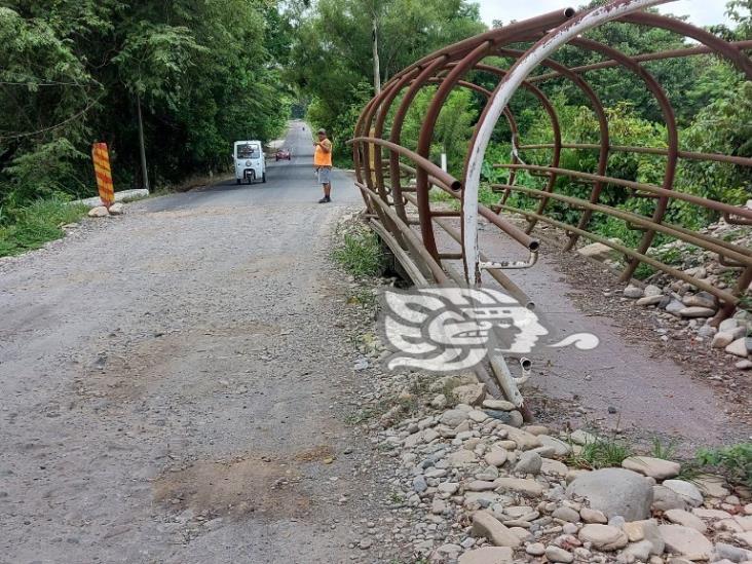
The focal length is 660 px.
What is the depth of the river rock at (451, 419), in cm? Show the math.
Endpoints: (439, 418), (467, 418)
Actual span ≈ 14.4 cm
Span in pixels = 467 - 439 = 28 px
Depth = focal length · actual span / span in pixels = 660 · 14.4 / 28 = 339.4 cm
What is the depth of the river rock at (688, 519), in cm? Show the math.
Endpoints: (664, 512), (707, 527)
Actual span ≈ 17.0 cm
Span in pixels = √((707 - 664)² + (527 - 512)²) = 46 px
Depth = focal length · actual span / span in pixels = 660 · 17.0 / 46 = 243.9 cm
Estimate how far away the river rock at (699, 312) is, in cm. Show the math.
Endpoints: (678, 312), (715, 312)
Actual span ≈ 29.2 cm
Span in pixels = 715 - 678 = 37 px
Depth = focal length · actual span / span in pixels = 660 · 29.2 / 37 = 520.9 cm
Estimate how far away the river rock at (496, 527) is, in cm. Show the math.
Endpoints: (471, 518), (520, 544)
Actual span ≈ 20.4 cm
Span in pixels = √((520 - 471)² + (544 - 518)²) = 55 px
Depth = focal length · actual span / span in pixels = 660 · 20.4 / 55 = 244.8 cm
